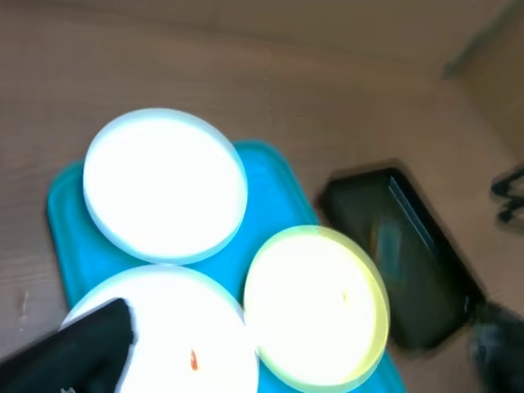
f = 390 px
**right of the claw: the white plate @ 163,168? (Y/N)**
N

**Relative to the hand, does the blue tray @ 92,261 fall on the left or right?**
left

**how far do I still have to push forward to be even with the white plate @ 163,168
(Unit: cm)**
35.3

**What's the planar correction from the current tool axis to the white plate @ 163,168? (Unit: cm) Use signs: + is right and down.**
(-16.8, 11.9)

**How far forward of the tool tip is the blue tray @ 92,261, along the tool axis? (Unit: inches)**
9.4

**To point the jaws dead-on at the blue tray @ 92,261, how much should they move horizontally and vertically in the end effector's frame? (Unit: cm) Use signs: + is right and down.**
(-21.1, 16.9)

